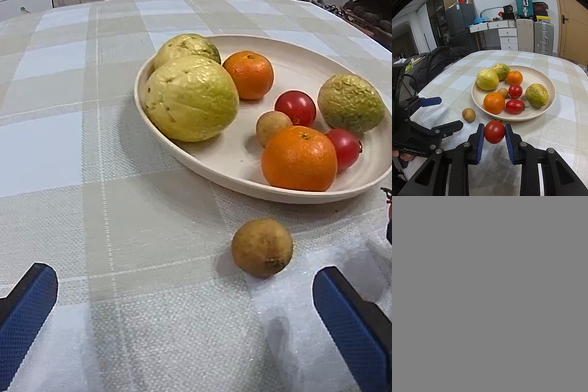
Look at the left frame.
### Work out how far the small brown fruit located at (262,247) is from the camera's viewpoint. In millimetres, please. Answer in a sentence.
In camera coordinates, the small brown fruit located at (262,247) has a depth of 143 millimeters.

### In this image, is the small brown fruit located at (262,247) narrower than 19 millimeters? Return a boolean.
False

